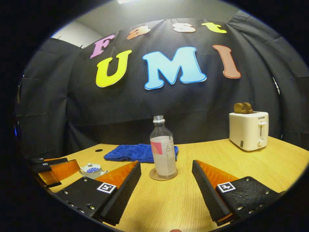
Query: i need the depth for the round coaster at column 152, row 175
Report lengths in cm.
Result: 26.3
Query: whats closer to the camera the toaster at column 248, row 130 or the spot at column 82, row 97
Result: toaster at column 248, row 130
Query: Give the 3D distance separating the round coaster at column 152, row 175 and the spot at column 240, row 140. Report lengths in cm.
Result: 35.3
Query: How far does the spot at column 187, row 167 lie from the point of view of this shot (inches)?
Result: 11.1
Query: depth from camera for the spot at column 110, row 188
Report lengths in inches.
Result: 2.5
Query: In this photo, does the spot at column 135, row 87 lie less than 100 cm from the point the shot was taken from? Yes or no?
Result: Yes
